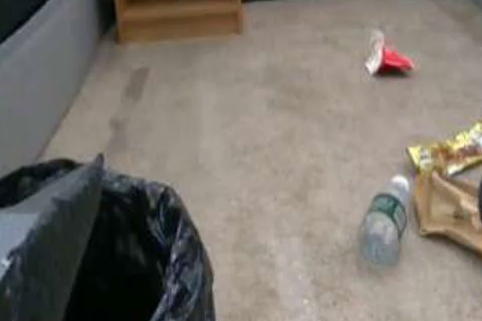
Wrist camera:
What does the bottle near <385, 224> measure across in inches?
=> 2.4
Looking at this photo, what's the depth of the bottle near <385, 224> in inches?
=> 27.2
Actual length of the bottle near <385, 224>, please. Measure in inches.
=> 5.9
